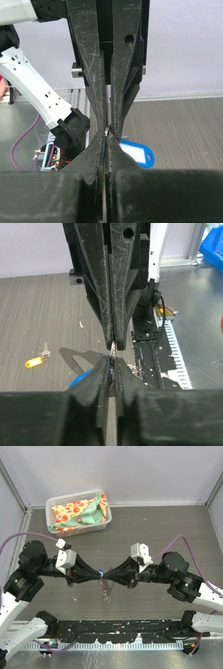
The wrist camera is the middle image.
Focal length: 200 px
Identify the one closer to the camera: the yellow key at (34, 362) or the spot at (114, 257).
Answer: spot at (114, 257)
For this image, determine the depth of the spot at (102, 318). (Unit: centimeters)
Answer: 14.4
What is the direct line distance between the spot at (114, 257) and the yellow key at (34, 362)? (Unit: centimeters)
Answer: 48.6
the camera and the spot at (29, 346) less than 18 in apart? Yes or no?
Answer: no
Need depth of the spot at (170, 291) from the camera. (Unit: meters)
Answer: 0.711
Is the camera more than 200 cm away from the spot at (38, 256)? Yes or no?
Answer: no
